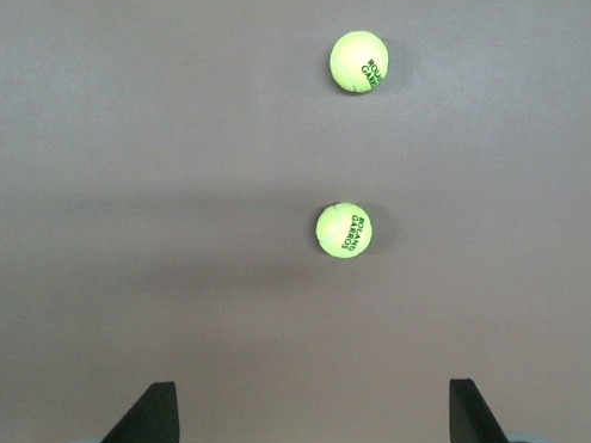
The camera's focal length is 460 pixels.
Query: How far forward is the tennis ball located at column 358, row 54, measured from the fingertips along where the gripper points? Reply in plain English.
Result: Moving straight along its axis, the tool tip reaches the level of the tennis ball located at column 358, row 54 after 0.38 meters.
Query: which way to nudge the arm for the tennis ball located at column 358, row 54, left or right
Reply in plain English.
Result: In this image, the tennis ball located at column 358, row 54 sits on the gripper's right.
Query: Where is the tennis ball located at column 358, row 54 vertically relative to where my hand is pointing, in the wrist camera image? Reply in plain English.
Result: The vertical component of the tennis ball located at column 358, row 54's offset from the gripper axis, in the wrist image, is 0.20 meters up.
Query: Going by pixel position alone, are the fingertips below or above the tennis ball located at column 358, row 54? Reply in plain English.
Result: The fingertips appear below the tennis ball located at column 358, row 54 in the photo.
